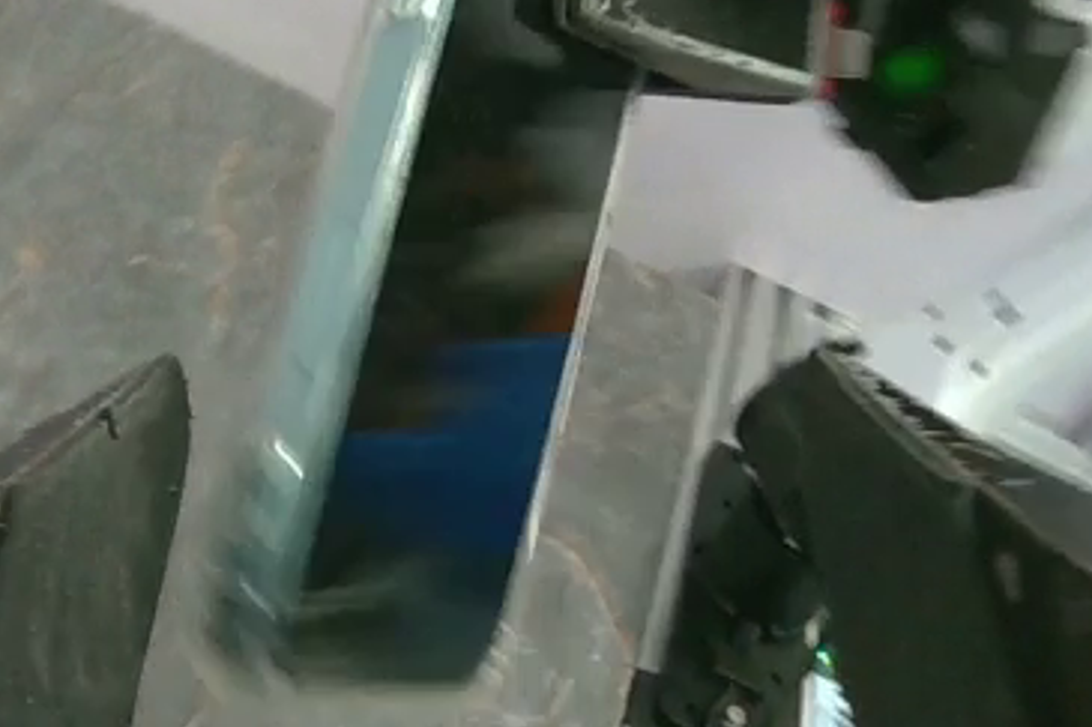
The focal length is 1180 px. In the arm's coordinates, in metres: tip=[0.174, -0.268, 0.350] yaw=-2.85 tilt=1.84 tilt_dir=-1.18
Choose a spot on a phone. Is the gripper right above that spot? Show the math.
Phone: pixel (387, 477)
Where the gripper would land: (454, 477)
Gap right in the image ≈ -0.010 m
Gap up in the image ≈ -0.005 m
Image right, in the arm's axes = (cos(yaw), sin(yaw)) = (cos(-2.85), sin(-2.85)) = (-0.958, -0.287)
Image up, in the arm's axes = (-sin(yaw), cos(yaw)) = (0.287, -0.958)
Move = gap right * image right + gap up * image up = -0.010 * (-0.958, -0.287) + (-0.005) * (0.287, -0.958) = (0.008, 0.008) m
Goal = tip + move = (0.174, -0.268) + (0.008, 0.008) = (0.182, -0.260) m
Length of the move = sqrt(0.008^2 + 0.008^2) = 0.011 m
Lined up (within 0.02 m)? 0.011 < 0.02, so yes
